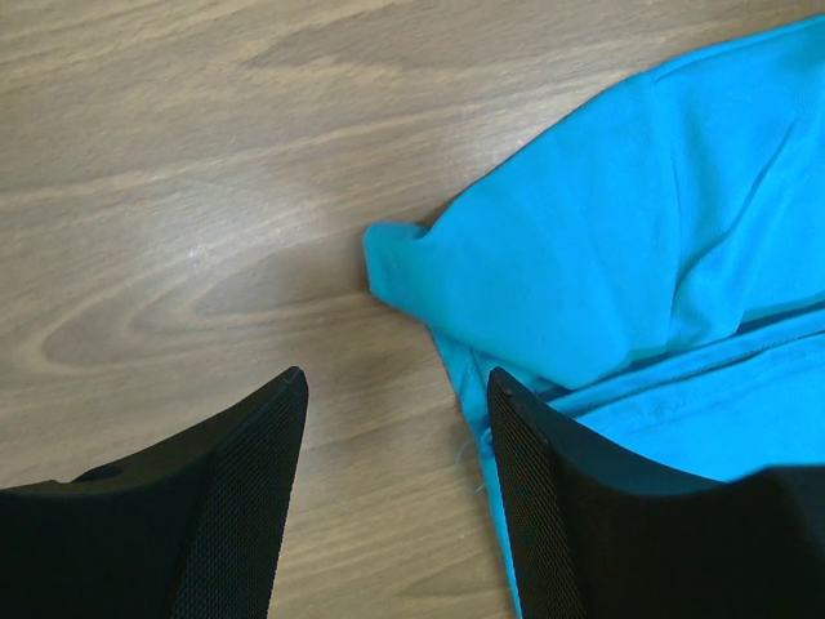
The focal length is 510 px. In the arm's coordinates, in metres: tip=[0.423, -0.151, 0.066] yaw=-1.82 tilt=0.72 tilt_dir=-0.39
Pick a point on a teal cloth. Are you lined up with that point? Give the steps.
Teal cloth: pixel (634, 265)
Going straight down, the gripper lands at: (384, 343)
Offset right in the picture ≈ 0.097 m
Offset up in the picture ≈ 0.031 m
Picture right, in the arm's axes = (cos(yaw), sin(yaw)) = (cos(-1.82), sin(-1.82)) = (-0.247, -0.969)
Picture up, in the arm's axes = (-sin(yaw), cos(yaw)) = (0.969, -0.247)
Move = offset right * picture right + offset up * picture up = 0.097 * (-0.247, -0.969) + 0.031 * (0.969, -0.247) = (0.006, -0.102) m
New position = tip + move = (0.423, -0.151) + (0.006, -0.102) = (0.429, -0.253) m
Length of the move = sqrt(0.006^2 + (-0.102)^2) = 0.102 m
Lined up (within 0.02 m)? 0.102 >= 0.02, so no
